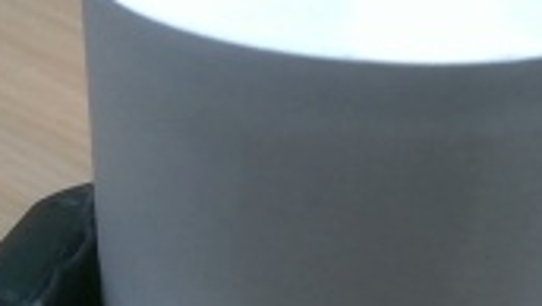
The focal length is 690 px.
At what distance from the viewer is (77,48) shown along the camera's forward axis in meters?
0.357

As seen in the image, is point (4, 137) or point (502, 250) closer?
point (502, 250)

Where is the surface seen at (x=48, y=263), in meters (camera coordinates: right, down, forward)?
(-0.022, 0.011, 0.068)

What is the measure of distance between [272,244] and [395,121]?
0.043 feet

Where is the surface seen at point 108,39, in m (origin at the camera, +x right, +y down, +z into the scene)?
(-0.013, -0.009, 0.057)

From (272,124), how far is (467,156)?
14 millimetres

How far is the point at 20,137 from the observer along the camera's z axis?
0.290 meters

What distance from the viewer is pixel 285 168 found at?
49 millimetres

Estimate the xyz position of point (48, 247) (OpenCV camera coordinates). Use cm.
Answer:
(-2.3, 1.0, 7.1)

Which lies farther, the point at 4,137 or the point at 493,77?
the point at 4,137

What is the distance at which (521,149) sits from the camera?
5.0cm

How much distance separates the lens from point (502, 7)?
6.3 centimetres

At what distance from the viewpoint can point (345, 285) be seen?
0.052m

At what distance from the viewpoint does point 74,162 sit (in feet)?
0.918

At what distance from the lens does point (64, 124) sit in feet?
0.984

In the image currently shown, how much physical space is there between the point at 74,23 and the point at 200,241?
13.82 inches

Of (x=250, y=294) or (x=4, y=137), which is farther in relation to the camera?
(x=4, y=137)

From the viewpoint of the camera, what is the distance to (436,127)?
0.047 m

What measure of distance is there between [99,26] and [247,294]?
1.00 inches
